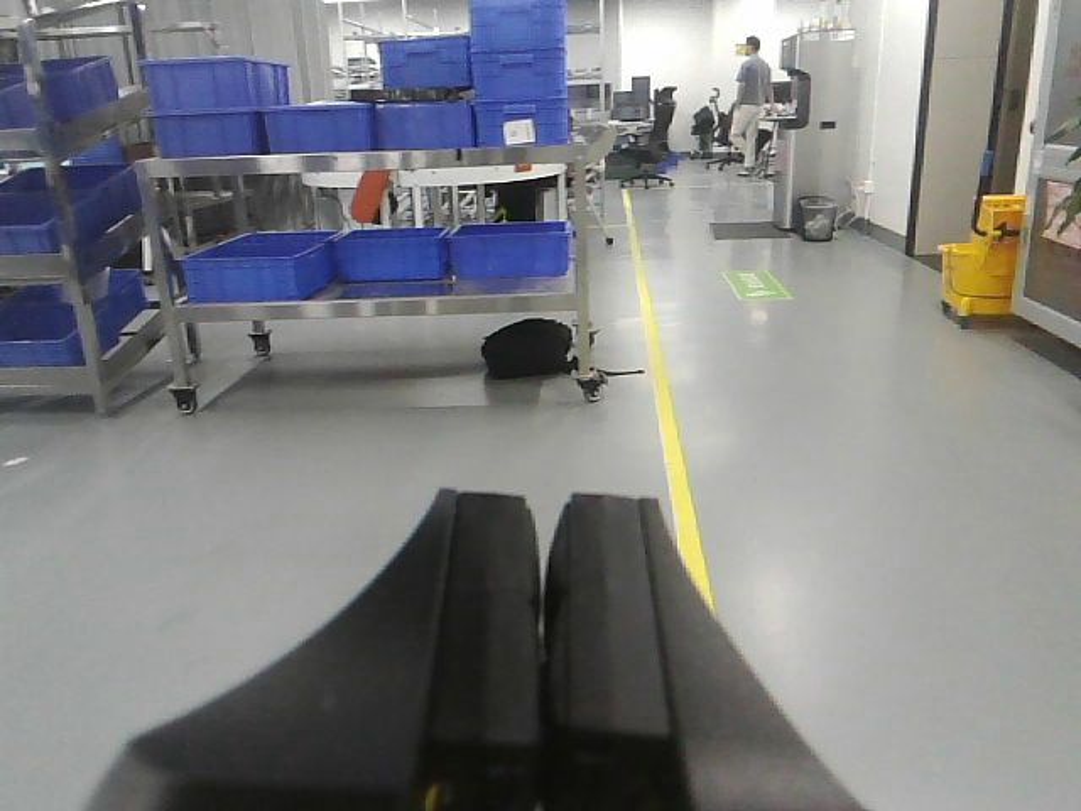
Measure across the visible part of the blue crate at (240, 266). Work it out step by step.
Real size ≈ 47.9 cm
Edge pixels: (185, 268), (331, 265)
Size in pixels = √((331 − 185)² + (268 − 265)²) = 146 px
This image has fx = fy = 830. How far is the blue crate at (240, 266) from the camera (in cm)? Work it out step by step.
Depth = focal length × real size ÷ size in pixels = 830 × 47.9 ÷ 146 = 272.3 cm
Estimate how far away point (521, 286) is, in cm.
276.6
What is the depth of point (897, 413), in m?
2.69
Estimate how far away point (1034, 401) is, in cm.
276.5
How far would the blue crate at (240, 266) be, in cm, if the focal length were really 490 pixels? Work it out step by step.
Depth = focal length × real size ÷ size in pixels = 490 × 47.9 ÷ 146 = 160.8 cm
